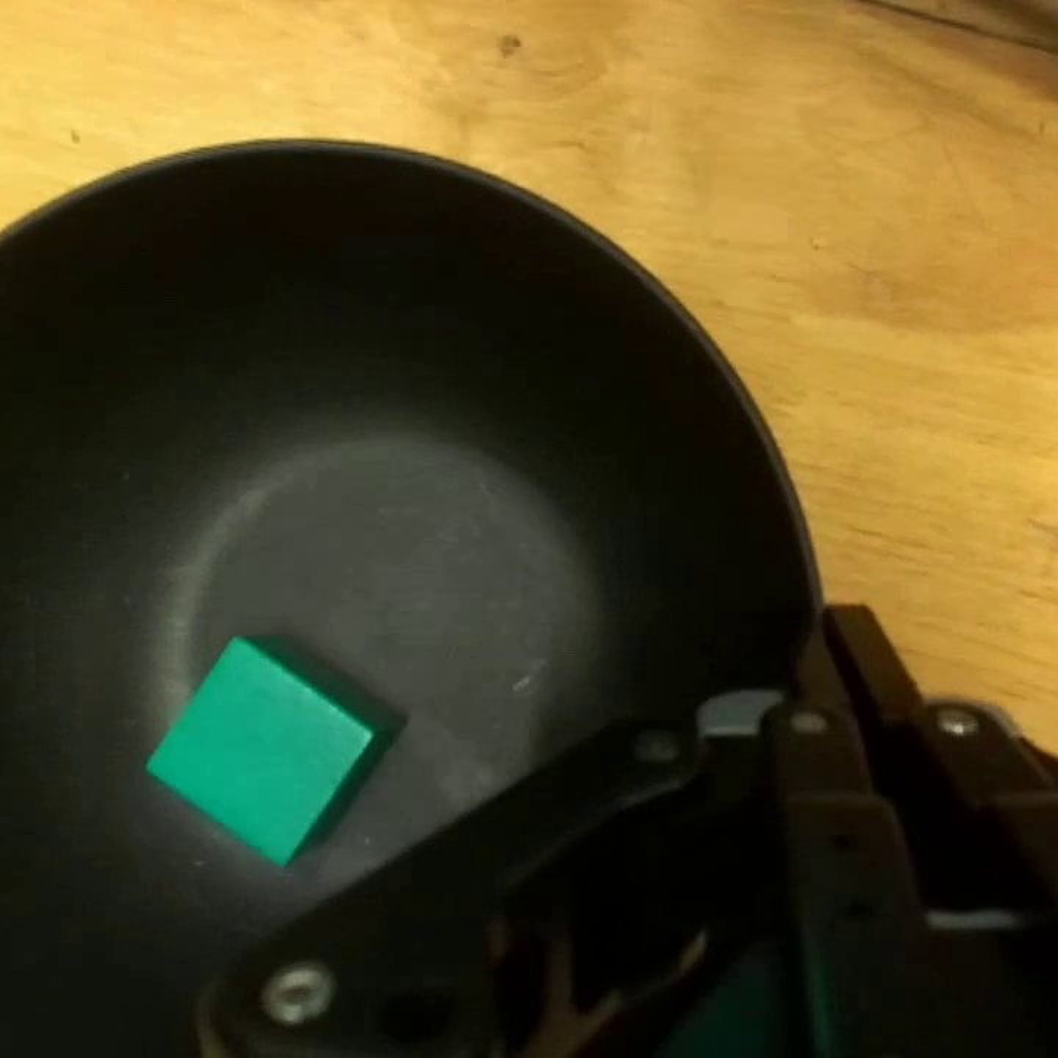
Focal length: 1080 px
Judging by the image, how wide do you think the green cube at <263, 750> is (mm)? Say it as you would aloud.
thirty-six millimetres
